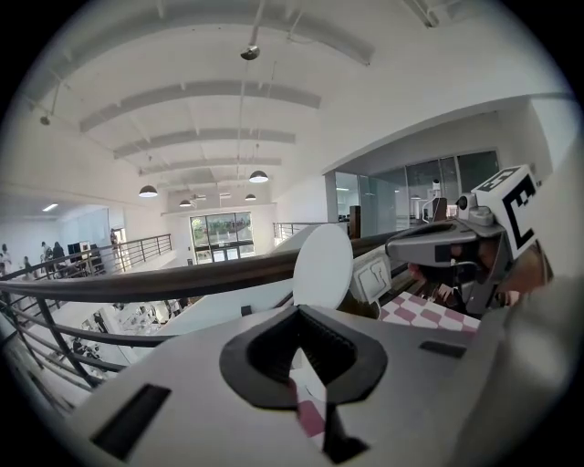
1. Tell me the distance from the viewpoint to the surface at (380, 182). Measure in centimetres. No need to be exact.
Approx. 354 centimetres
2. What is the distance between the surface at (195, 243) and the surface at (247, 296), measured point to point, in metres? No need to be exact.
Approx. 5.15 metres
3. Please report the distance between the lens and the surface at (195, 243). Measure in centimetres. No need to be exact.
Approx. 541 centimetres
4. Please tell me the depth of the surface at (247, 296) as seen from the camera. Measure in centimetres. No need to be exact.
Approx. 186 centimetres
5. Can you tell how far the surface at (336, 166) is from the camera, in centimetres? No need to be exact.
Approx. 260 centimetres
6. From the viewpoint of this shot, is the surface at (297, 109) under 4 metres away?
Yes
